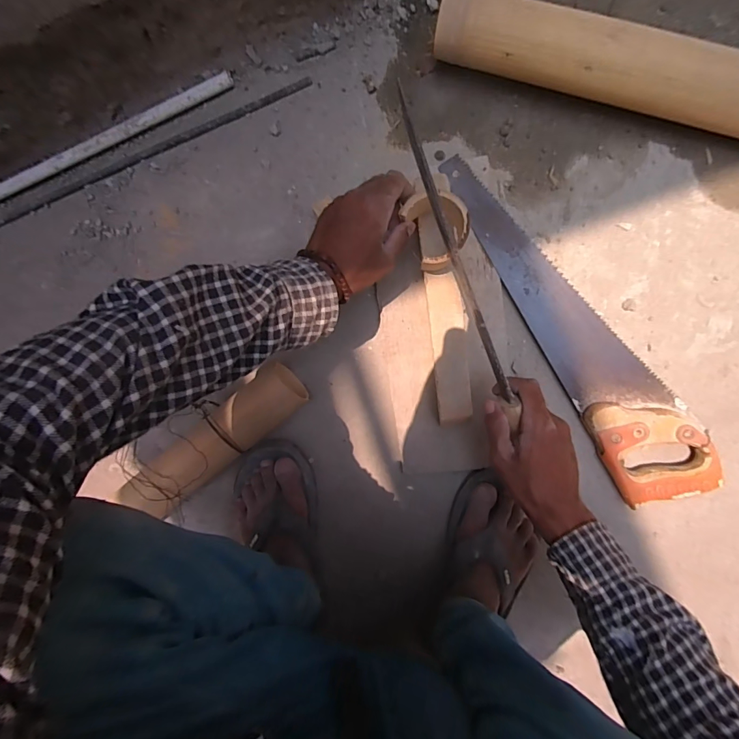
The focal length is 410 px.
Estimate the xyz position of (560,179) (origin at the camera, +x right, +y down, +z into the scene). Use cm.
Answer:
(23.1, -22.9, 48.8)

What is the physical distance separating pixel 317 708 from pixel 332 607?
0.703 ft

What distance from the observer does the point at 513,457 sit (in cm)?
38.8

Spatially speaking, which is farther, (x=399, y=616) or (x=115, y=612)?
(x=399, y=616)

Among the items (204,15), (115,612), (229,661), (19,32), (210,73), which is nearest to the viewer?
(115,612)

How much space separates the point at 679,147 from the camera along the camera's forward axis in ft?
1.54

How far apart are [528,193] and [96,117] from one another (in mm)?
557

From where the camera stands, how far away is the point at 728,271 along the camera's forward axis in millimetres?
477

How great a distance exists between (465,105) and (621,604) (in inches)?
21.52

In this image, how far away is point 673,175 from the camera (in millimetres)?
475

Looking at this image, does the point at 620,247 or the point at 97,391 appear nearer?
the point at 97,391

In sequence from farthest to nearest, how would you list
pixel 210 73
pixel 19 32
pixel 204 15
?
pixel 210 73, pixel 204 15, pixel 19 32

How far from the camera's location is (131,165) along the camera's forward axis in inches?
21.40

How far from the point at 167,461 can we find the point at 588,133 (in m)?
0.65

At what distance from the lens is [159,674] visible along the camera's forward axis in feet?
0.73

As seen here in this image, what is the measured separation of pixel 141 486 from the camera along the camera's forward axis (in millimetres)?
495

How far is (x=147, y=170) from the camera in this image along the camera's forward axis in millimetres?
542

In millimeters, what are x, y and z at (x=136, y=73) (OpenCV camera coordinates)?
(-284, -360, 493)

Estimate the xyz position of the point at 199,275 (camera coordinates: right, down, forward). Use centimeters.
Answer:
(-10.9, -6.0, 25.9)

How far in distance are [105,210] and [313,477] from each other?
46.4 centimetres

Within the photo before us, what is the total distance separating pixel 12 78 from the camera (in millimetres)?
427

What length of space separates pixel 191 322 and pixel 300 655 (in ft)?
1.02

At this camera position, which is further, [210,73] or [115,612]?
[210,73]
